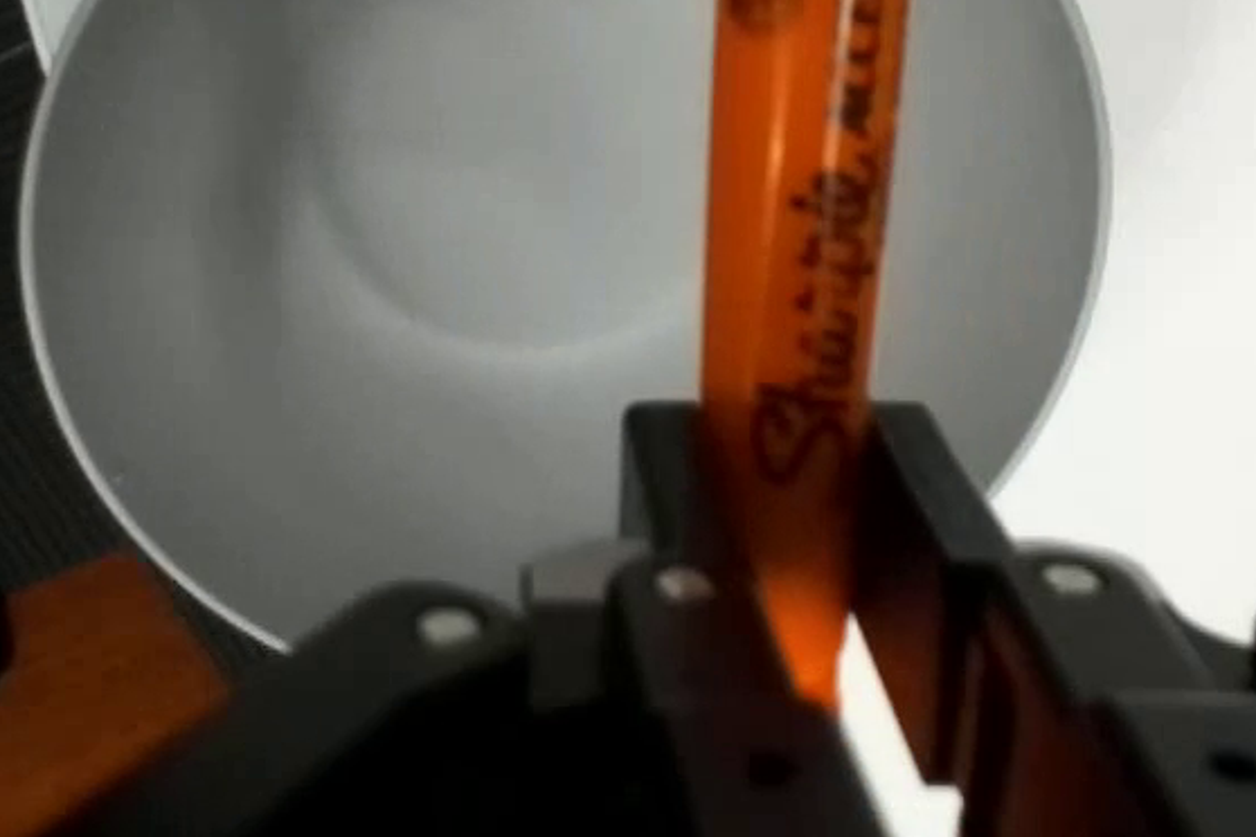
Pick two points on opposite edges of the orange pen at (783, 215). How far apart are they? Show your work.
True size ≈ 1.7 cm
Edges: (706, 211), (886, 221)
Size in pixels = √((886 - 706)² + (221 - 211)²) = 180 px
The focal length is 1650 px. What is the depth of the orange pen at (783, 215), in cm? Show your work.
Distance = focal length · true size / size in pixels = 1650 · 1.7 / 180 = 15.6 cm
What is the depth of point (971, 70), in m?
0.275
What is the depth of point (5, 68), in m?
1.080
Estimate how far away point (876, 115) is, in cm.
15.2
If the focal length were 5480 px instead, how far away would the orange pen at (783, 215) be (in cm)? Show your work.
Distance = focal length · true size / size in pixels = 5480 · 1.7 / 180 = 51.8 cm
